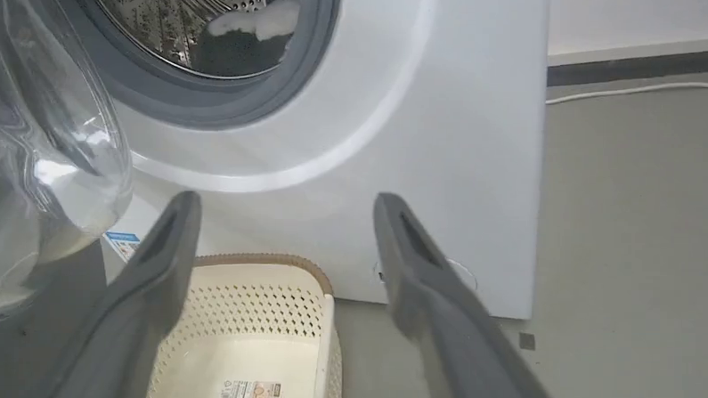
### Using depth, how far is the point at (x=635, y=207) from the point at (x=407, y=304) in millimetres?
693

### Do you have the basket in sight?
yes

